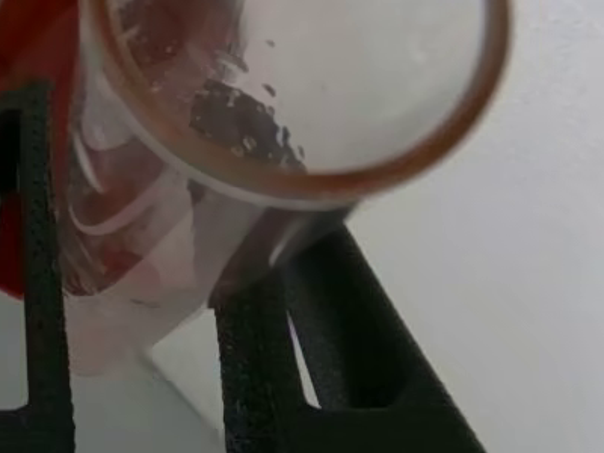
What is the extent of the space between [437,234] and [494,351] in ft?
0.200

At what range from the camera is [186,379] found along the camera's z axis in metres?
0.536

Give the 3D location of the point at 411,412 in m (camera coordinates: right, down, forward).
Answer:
(0.008, 0.015, 0.087)

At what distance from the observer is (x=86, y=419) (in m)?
0.508

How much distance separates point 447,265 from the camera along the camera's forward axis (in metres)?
0.341

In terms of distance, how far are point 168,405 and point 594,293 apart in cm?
28.9

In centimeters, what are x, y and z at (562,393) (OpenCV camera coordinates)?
(8.5, 5.6, 37.4)

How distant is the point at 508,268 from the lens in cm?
32.8

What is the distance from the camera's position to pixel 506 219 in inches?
12.18

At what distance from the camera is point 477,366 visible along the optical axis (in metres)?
0.384

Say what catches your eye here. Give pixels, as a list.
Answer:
- tube (296, 189)

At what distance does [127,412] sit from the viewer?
0.529 m

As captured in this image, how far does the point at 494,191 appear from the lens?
0.301 metres
